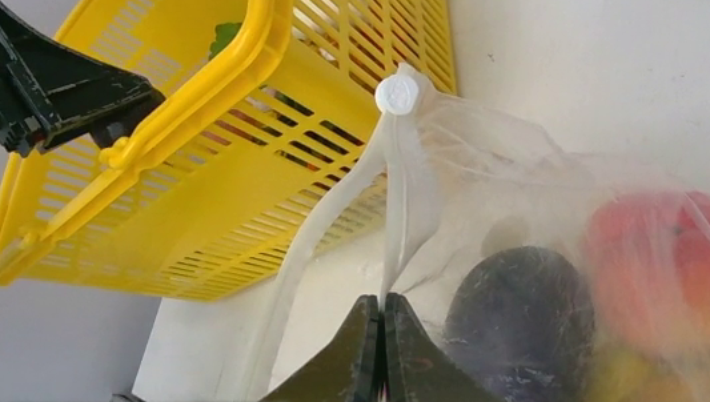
depth from camera for point (205,245)
Options: 20 in | 11 in
-> 20 in
depth from camera for point (8,100)
Options: 41 in | 15 in | 68 in | 25 in
-> 15 in
depth from camera for point (596,9)
Options: 6 in | 18 in | 30 in | 10 in
-> 18 in
depth from camera for point (212,147)
Options: 29 in | 15 in
-> 15 in
